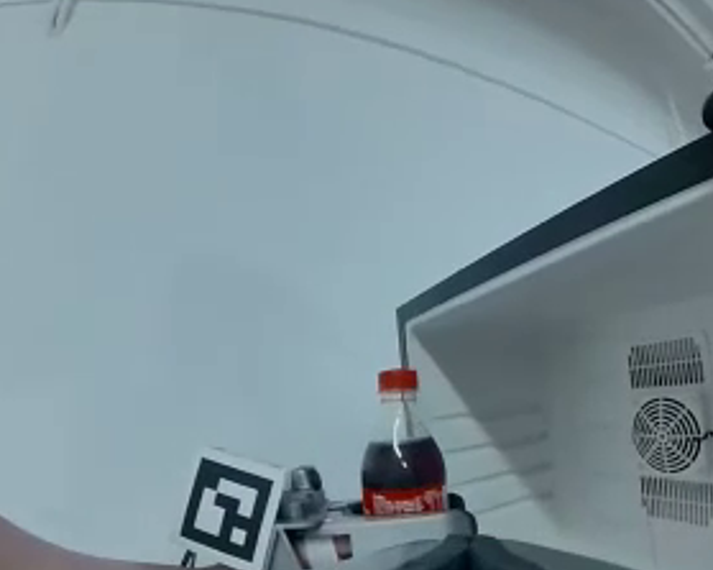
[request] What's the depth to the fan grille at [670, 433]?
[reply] around 10.8 in
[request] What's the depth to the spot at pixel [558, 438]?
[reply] around 17.2 in
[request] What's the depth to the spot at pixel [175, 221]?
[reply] around 31.7 in
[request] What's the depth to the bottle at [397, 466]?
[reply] around 9.6 in
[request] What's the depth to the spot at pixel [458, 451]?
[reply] around 16.1 in
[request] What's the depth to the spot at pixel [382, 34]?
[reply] around 42.9 in
